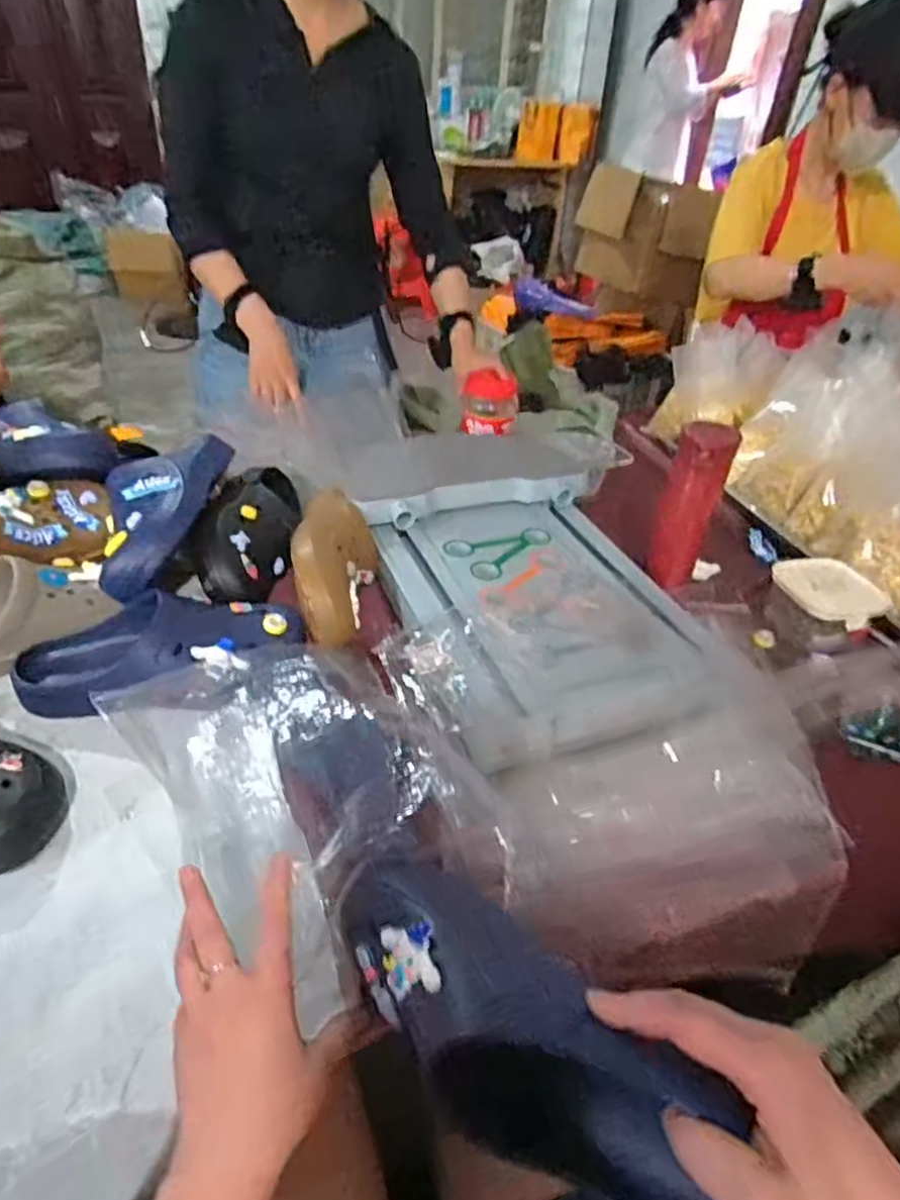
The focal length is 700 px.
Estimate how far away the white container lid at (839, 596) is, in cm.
84.4
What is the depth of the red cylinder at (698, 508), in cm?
85.1
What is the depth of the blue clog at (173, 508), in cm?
81.4
